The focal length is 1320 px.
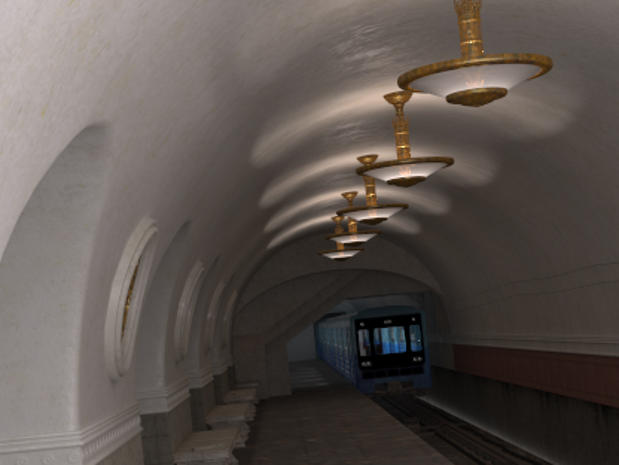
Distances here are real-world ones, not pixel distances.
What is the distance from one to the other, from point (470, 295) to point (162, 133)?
815 inches

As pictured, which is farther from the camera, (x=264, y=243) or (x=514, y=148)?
(x=264, y=243)

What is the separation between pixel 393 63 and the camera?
39.2ft

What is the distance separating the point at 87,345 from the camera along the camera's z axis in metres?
8.35

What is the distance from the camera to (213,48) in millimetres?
7859

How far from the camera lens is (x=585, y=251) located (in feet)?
56.6

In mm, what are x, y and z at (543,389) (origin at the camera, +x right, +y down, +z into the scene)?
(3933, 2638, 22124)

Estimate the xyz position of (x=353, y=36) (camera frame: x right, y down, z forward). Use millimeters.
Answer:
(335, -1497, 10284)

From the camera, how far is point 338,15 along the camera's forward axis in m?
9.35

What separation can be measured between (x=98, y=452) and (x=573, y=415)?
42.7 feet

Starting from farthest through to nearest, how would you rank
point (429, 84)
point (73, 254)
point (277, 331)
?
point (277, 331) → point (429, 84) → point (73, 254)

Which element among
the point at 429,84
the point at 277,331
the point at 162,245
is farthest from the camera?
the point at 277,331

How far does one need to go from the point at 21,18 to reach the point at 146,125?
327 centimetres

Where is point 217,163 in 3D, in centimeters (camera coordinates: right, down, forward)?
(-81, -61, 1178)

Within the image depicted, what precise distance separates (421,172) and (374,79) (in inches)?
49.5

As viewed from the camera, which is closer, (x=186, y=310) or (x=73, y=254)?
(x=73, y=254)

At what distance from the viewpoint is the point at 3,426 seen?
8.02 m

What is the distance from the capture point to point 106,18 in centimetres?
550

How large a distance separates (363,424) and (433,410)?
15657mm

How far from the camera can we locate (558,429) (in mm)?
21674

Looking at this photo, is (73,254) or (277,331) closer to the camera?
(73,254)

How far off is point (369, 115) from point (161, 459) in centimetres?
442

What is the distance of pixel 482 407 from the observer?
29918mm
